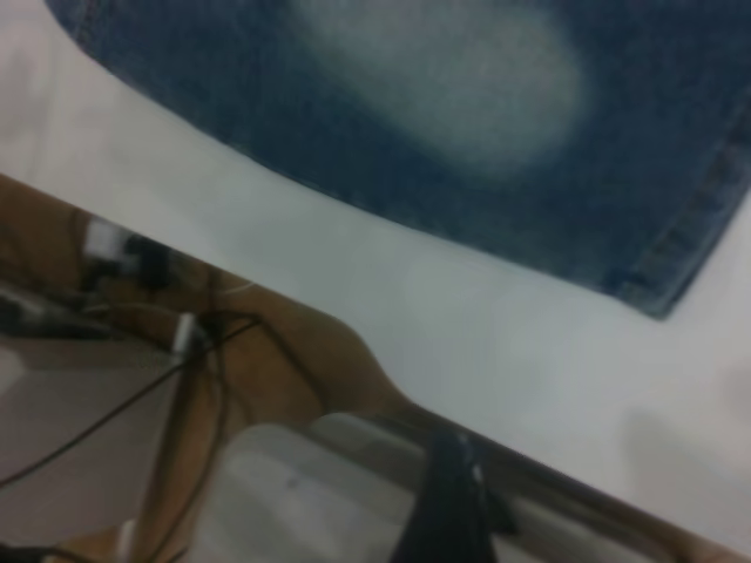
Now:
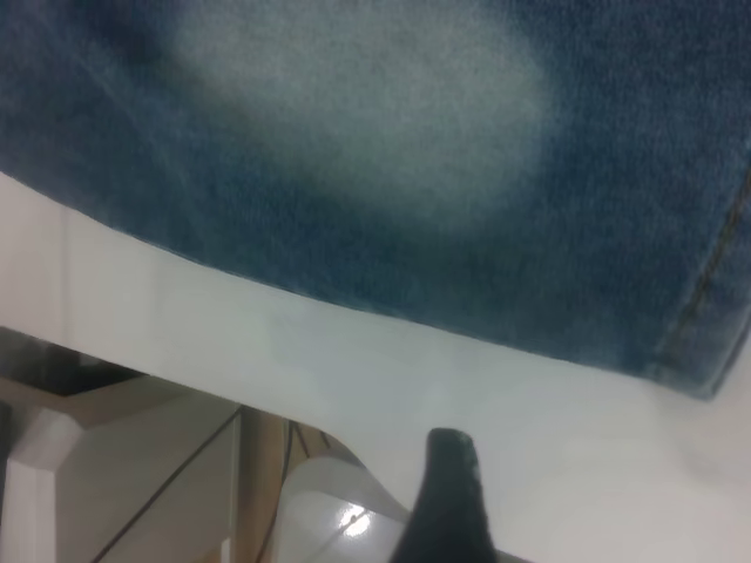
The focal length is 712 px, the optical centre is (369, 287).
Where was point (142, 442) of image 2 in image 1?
[78, 396]
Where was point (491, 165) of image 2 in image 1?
[528, 133]
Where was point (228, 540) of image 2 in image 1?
[132, 521]
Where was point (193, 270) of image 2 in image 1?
[261, 176]
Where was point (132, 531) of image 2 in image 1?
[44, 480]
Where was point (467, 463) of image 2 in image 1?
on the gripper
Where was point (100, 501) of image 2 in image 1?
[25, 439]
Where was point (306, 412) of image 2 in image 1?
[331, 301]
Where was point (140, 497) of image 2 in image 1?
[61, 449]
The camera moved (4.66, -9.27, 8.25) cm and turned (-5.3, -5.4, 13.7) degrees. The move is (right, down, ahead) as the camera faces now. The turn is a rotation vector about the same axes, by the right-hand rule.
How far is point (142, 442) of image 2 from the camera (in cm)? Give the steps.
In image 1: (78, 396)
Lens distortion: small
Corrected for the turn = (78, 396) rotated by (5.3, 5.4, -13.7) degrees = (181, 382)
Shift in y = 382 - 442 = -60 px
Pixels from centre = 382 - 287 = 95 px
Depth = (focal length × move down - pixels from centre × move ahead) / shift = (712 × (-9.27) - 95 × 8.25) / (-60) = (-6600.24 - 783.75) / (-60) = -7383.99 / (-60) = 123.1 cm
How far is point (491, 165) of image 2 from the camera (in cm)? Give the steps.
In image 1: (528, 133)
Lens distortion: small
Corrected for the turn = (528, 133) rotated by (5.3, 5.4, -13.7) degrees = (553, 15)
Shift in y = 15 - 165 = -150 px
Pixels from centre = 15 - 287 = -272 px
Depth = (focal length × move down - pixels from centre × move ahead) / shift = (712 × (-9.27) - (-272) × 8.25) / (-150) = (-6600.24 - (-2244)) / (-150) = -4356.24 / (-150) = 29.0 cm
